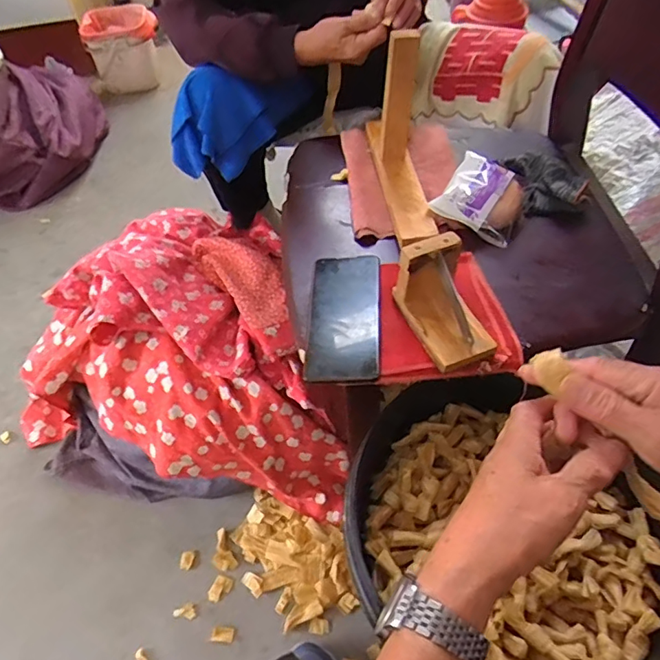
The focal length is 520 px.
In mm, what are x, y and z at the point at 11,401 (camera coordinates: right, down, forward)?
(-651, 145, 1072)

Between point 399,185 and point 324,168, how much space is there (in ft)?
0.404

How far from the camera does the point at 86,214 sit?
1.390m

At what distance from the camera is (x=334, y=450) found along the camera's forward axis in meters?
0.858

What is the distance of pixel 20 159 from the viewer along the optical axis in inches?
54.51

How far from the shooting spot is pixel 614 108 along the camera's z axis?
105.9cm

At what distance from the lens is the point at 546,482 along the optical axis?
319mm

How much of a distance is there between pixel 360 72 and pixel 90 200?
862 mm

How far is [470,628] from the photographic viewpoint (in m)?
0.287

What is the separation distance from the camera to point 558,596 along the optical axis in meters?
0.520

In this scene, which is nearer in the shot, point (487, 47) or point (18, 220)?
point (487, 47)

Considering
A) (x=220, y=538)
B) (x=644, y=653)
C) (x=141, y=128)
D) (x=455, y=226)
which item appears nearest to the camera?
(x=644, y=653)

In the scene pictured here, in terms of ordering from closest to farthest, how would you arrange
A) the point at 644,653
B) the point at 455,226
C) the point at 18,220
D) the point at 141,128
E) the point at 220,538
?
1. the point at 644,653
2. the point at 455,226
3. the point at 220,538
4. the point at 18,220
5. the point at 141,128

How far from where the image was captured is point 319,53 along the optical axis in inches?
29.25

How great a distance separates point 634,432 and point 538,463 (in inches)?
2.39

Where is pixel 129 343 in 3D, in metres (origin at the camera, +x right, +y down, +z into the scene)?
(-0.305, 0.020, 0.799)

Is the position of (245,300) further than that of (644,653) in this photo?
Yes

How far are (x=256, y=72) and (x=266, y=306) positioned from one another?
369mm

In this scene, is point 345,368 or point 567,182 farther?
point 567,182

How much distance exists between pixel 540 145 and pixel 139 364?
667 mm

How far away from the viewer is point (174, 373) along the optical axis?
2.541 feet

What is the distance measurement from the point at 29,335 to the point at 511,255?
105.5 centimetres

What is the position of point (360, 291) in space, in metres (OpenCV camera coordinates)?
(0.034, -0.043, 0.587)
